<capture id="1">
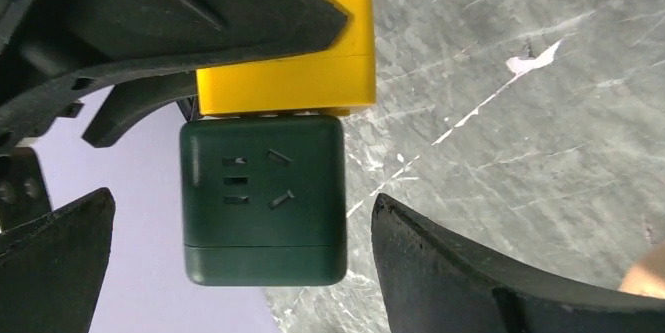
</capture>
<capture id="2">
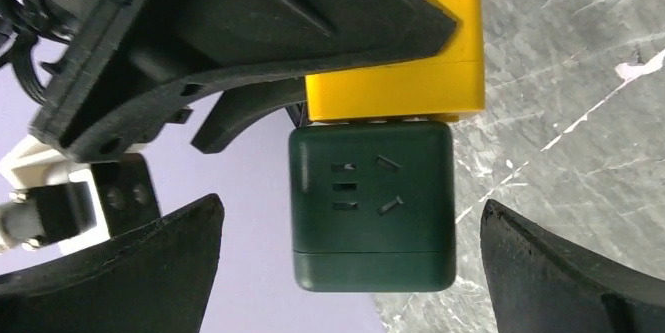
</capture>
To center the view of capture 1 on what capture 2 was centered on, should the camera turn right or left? left
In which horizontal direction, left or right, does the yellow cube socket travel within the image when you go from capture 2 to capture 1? left
